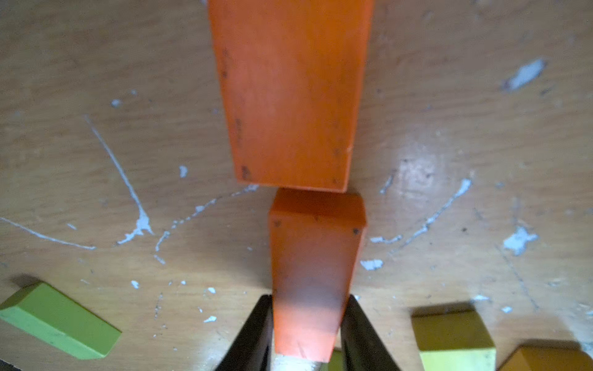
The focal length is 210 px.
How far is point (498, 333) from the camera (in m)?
0.103
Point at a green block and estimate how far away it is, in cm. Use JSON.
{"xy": [69, 330], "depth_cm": 12.7}
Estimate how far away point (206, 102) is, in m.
0.057
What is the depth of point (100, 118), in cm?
6.3
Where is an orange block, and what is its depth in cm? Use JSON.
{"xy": [318, 222], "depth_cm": 5.9}
